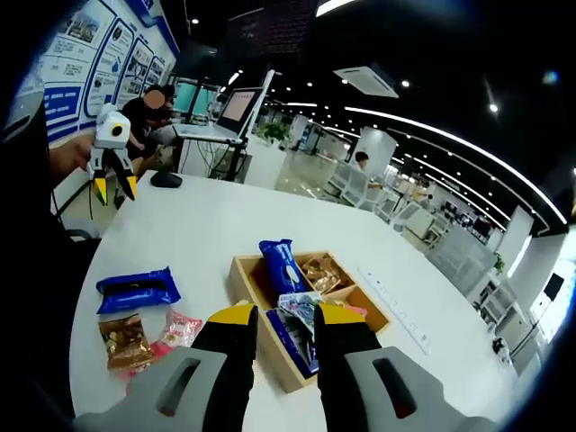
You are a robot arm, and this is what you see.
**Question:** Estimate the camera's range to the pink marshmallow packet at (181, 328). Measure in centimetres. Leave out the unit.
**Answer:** 16

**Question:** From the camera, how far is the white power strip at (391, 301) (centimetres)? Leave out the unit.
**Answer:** 37

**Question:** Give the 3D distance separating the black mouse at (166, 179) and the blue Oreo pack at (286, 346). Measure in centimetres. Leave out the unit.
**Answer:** 51

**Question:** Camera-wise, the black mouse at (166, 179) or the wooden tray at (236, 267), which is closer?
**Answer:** wooden tray

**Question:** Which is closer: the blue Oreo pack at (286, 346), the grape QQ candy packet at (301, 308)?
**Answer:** blue Oreo pack

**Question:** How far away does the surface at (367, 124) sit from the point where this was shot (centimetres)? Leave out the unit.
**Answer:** 462

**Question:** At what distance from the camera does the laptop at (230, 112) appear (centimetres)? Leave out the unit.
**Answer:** 77

